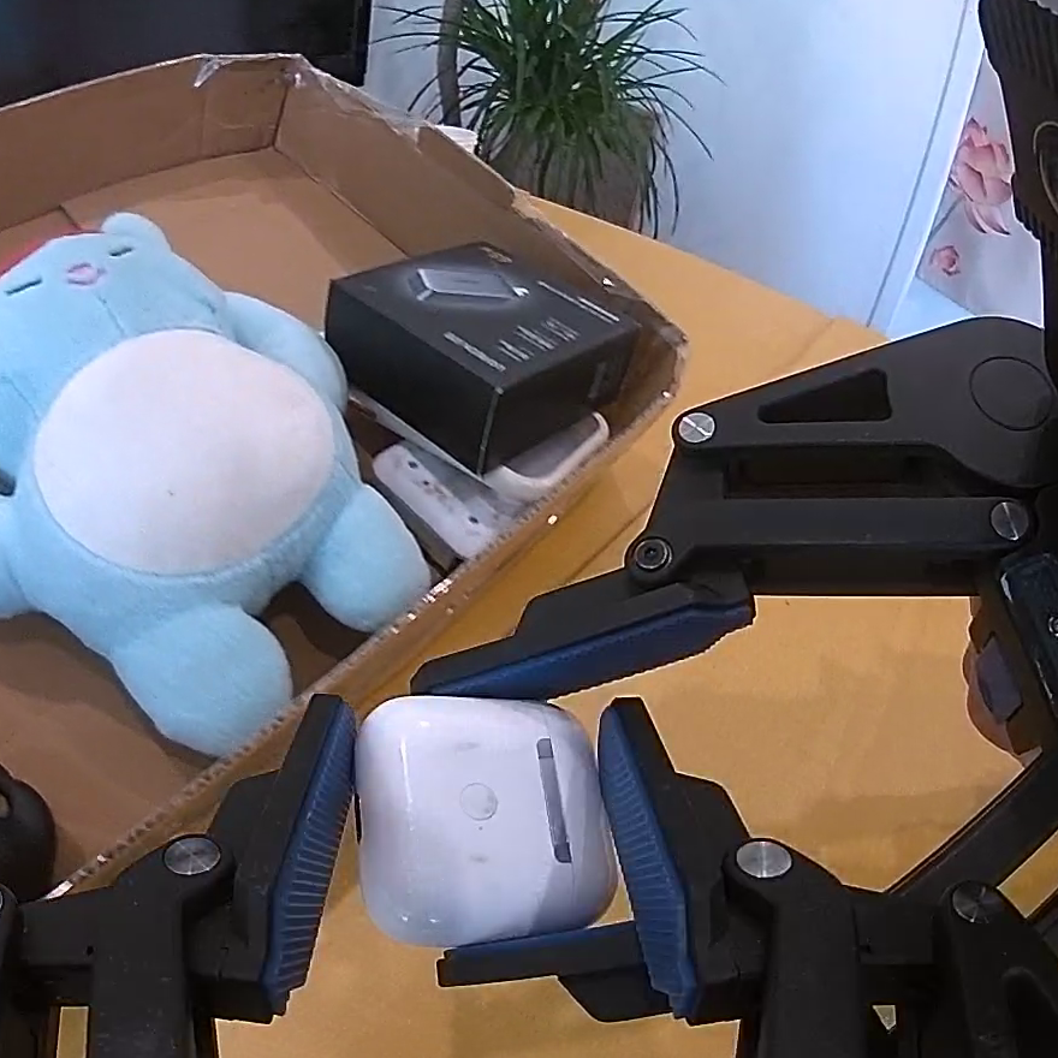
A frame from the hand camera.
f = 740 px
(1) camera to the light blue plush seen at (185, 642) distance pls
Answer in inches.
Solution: 8.0in
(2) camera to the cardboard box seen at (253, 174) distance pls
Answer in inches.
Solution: 17.4in
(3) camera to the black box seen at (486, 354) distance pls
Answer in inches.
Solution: 10.7in
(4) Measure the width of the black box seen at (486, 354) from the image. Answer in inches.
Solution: 4.8in
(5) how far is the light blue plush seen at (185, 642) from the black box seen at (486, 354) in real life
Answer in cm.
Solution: 15.0cm
